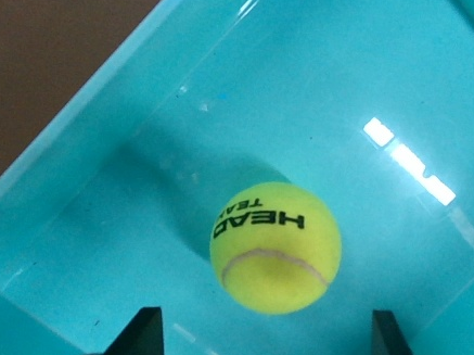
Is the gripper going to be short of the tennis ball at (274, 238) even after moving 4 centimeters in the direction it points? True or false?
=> False
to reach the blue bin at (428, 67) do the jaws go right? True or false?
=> True
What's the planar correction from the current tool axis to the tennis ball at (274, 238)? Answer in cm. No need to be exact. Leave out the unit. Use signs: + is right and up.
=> (+0, +3)
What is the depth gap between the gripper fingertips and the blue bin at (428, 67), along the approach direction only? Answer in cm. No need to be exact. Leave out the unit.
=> 9
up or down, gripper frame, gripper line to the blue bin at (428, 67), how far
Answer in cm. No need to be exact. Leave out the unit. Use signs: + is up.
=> +11
